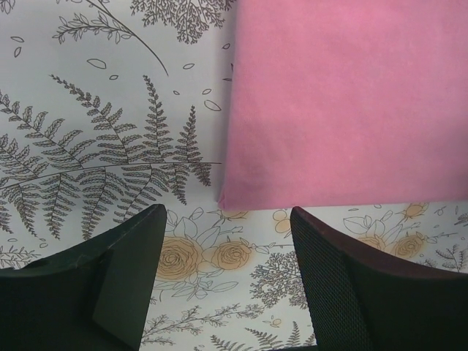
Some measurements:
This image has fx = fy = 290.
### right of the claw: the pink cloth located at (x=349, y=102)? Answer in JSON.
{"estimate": true}

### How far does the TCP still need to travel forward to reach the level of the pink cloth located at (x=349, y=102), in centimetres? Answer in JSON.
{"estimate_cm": 4.8}

